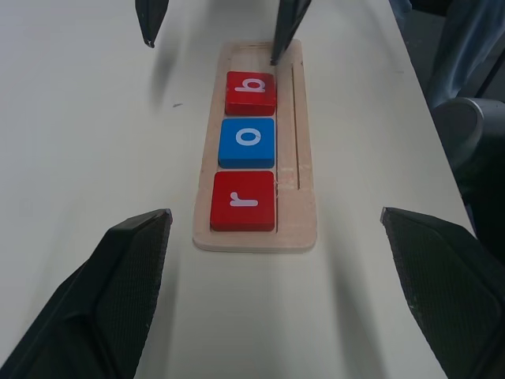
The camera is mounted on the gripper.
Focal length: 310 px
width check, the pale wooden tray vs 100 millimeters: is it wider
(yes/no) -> no
